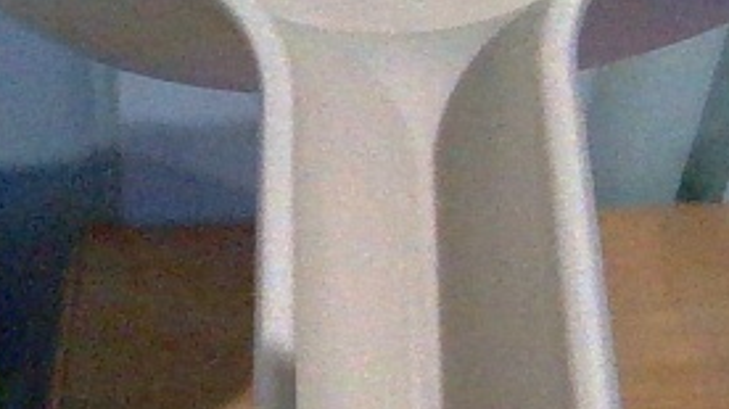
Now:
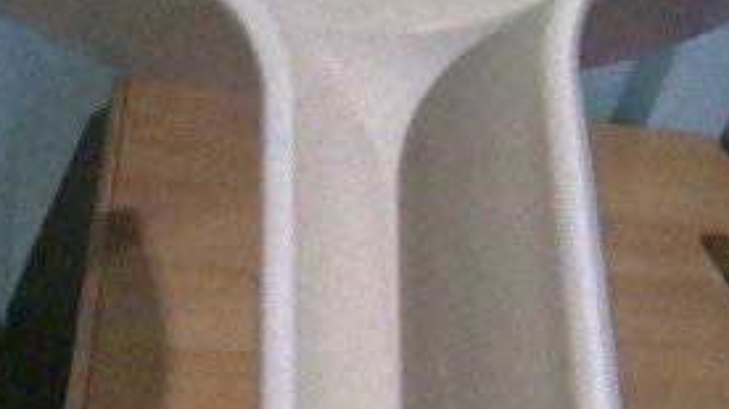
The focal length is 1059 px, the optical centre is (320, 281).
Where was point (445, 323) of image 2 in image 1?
moved
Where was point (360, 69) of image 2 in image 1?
moved
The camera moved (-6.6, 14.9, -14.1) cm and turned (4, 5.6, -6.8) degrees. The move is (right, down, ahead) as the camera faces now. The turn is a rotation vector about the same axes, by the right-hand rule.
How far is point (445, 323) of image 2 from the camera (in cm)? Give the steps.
In image 1: it moved, so can't triangulate
Depth: about 9.5 cm
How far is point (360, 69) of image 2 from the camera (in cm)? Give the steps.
In image 1: it moved, so can't triangulate
Depth: about 11.1 cm
